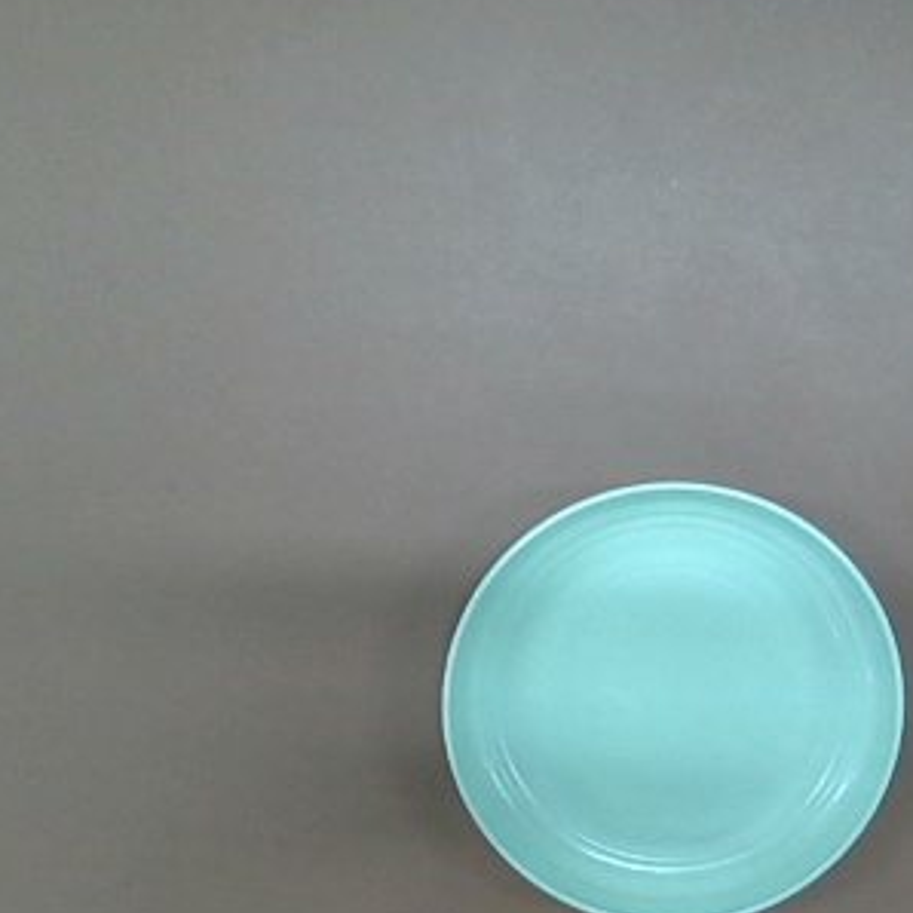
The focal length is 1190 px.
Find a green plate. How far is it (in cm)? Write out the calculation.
Location: (672, 678)
Edge pixels: (442, 704), (902, 704)
Apparent span = 902 - 442 = 460 px
True span ≈ 19.8 cm
Depth = focal length × true span / apparent span = 1190 × 19.8 / 460 = 51.2 cm
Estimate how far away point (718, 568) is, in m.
0.517
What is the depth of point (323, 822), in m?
0.544
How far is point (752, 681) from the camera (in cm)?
52.7
